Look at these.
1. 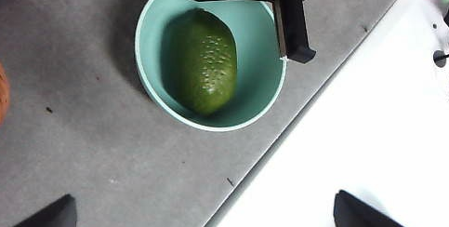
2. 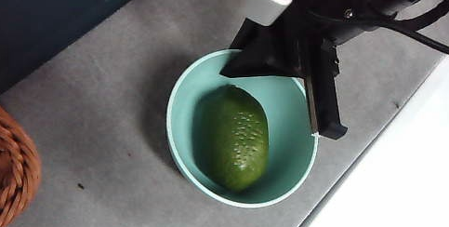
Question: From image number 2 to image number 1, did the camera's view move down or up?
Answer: down

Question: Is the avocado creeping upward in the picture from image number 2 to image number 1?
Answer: yes

